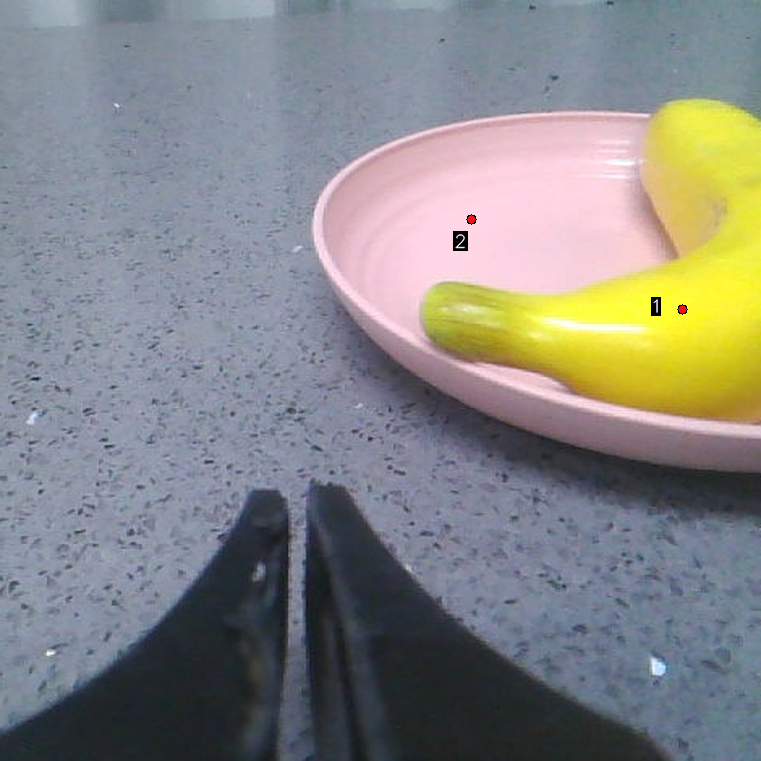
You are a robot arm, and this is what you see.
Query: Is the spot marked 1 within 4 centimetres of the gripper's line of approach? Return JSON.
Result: {"estimate": false}
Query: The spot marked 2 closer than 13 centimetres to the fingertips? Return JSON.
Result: {"estimate": false}
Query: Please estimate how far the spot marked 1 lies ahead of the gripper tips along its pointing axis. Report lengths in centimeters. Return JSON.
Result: {"estimate_cm": 7.1}
